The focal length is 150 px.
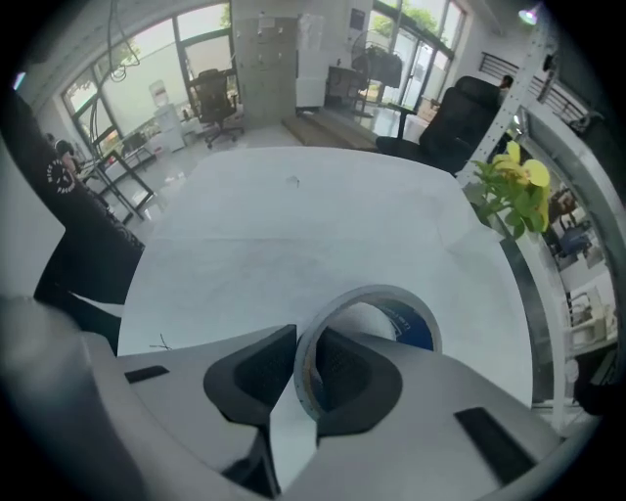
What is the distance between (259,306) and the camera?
13.3 cm

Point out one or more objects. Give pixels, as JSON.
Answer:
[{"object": "flowers", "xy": [518, 186]}]

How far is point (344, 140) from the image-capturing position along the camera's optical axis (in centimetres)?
139.7

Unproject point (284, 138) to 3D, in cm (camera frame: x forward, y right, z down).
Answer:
(176.5, -39.7, -162.5)

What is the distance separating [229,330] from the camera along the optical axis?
121 millimetres

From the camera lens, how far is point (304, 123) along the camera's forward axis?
1.851 metres

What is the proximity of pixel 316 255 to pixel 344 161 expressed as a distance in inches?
8.11

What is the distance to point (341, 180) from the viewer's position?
223mm

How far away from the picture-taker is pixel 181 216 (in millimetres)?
180

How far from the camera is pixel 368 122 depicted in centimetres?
170.7

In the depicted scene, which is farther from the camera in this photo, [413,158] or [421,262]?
[413,158]

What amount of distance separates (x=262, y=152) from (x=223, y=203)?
15.0cm

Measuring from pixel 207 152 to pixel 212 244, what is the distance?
259.9cm

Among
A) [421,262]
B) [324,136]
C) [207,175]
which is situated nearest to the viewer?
[421,262]

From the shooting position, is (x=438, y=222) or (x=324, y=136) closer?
(x=438, y=222)

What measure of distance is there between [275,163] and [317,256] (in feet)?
0.643

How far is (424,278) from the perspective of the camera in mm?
151

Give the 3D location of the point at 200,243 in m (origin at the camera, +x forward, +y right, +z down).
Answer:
(0.161, -0.142, -0.014)
